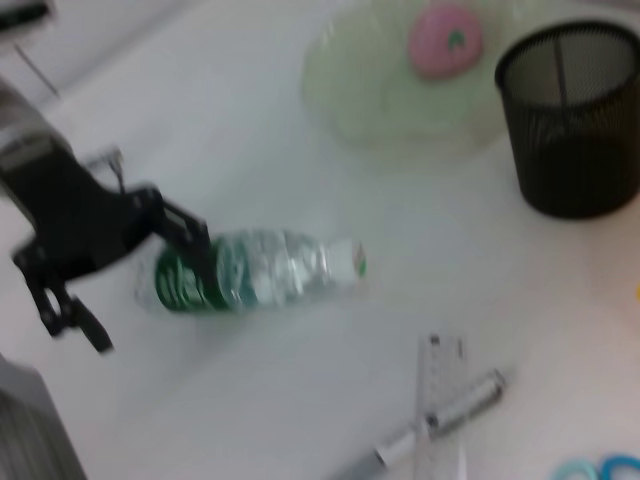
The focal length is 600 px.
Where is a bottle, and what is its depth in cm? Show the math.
Pixel: (265, 267)
Opposite edges: (138, 283), (364, 255)
Apparent span = √((364 − 138)² + (283 − 255)²) = 228 px
True span ≈ 17.6 cm
Distance from the camera = focal length × true span ÷ apparent span = 600 × 17.6 ÷ 228 = 46.3 cm
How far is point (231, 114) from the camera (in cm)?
66.0
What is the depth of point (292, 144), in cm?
58.5
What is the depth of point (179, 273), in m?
0.438
